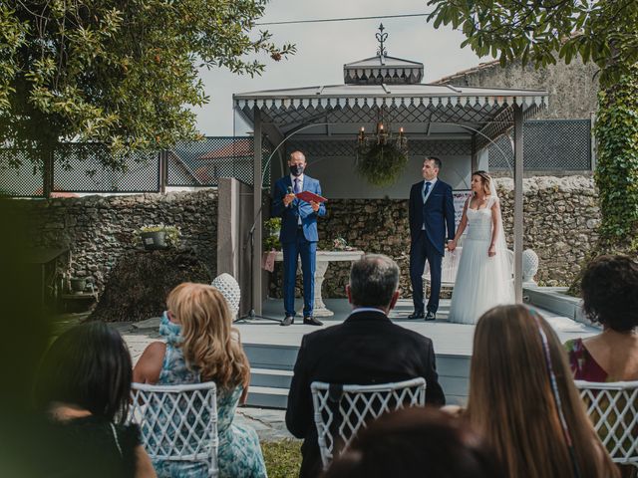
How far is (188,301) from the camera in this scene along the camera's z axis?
315cm

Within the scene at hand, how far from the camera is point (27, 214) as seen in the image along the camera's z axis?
1.14ft

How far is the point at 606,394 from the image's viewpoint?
8.79 feet

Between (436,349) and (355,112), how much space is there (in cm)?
526

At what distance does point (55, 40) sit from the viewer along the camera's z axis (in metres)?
6.95

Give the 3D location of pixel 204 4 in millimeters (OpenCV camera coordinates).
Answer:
(-1550, -3188, 8984)

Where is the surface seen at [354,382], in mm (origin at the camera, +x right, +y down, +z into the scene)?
(146, 595, 2734)

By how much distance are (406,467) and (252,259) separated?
816cm

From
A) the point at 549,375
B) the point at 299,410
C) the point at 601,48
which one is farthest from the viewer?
the point at 601,48

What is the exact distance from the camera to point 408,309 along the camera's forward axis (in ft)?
32.8

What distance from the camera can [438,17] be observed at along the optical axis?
16.5 feet

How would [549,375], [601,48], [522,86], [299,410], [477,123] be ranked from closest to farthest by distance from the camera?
1. [549,375]
2. [299,410]
3. [601,48]
4. [477,123]
5. [522,86]

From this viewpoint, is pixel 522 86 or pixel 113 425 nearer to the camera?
pixel 113 425

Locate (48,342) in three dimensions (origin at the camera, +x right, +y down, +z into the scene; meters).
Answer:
(-0.14, 0.05, 0.35)

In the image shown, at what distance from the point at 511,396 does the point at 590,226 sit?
11.9 meters

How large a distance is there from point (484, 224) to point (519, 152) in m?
1.38

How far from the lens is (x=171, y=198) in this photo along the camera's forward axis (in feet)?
41.0

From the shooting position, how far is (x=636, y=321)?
9.38ft

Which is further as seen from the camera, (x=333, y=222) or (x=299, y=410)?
(x=333, y=222)

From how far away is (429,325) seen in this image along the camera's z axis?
7.87 meters

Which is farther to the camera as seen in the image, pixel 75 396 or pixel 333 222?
pixel 333 222

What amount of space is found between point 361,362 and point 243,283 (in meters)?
5.93

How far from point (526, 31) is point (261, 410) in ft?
13.1
